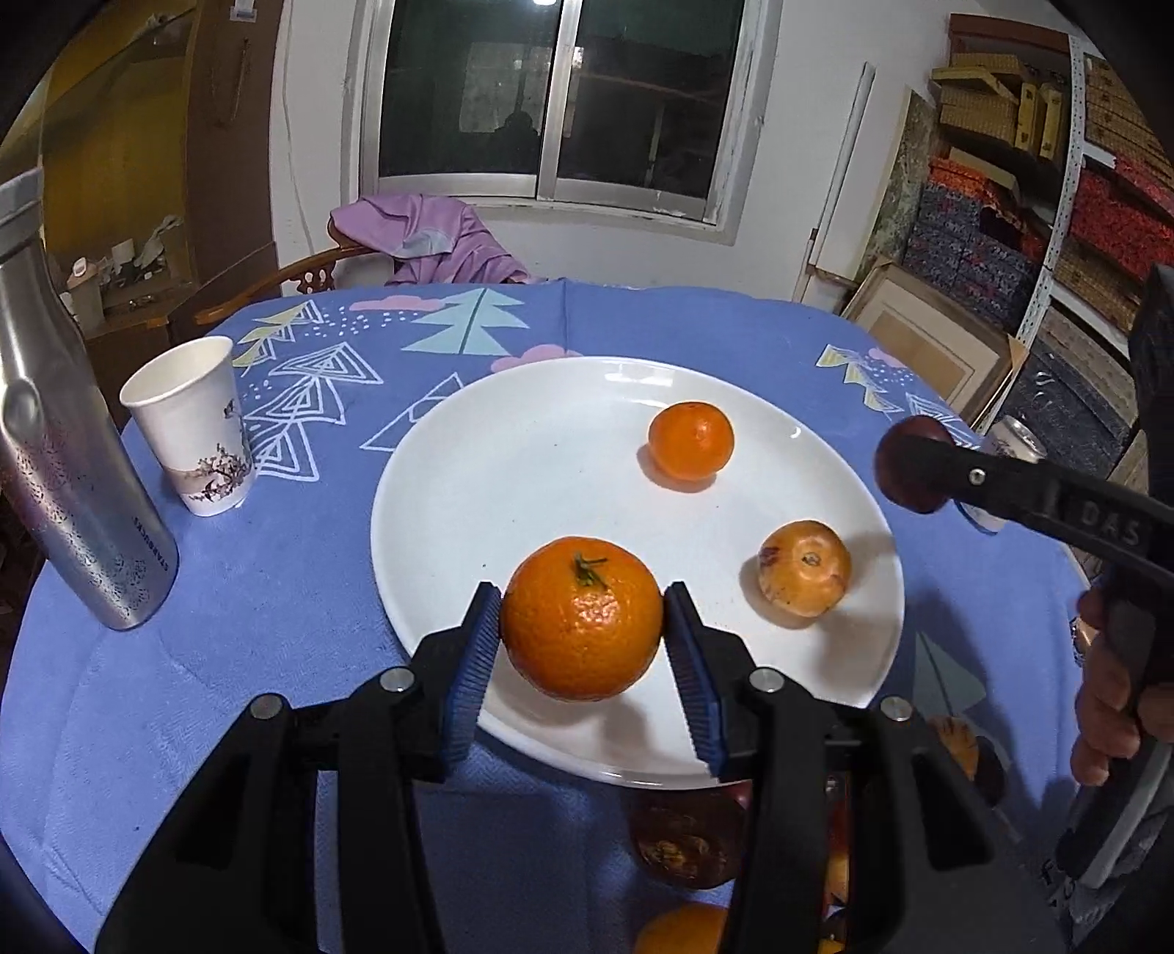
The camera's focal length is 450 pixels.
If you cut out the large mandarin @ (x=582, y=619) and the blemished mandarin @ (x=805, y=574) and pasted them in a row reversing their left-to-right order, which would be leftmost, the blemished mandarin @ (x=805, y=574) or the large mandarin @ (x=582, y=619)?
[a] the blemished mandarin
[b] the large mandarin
[a]

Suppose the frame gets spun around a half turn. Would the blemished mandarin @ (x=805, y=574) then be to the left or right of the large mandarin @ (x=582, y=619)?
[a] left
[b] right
[a]

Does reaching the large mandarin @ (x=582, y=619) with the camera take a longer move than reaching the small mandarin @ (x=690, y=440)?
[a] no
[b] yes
[a]

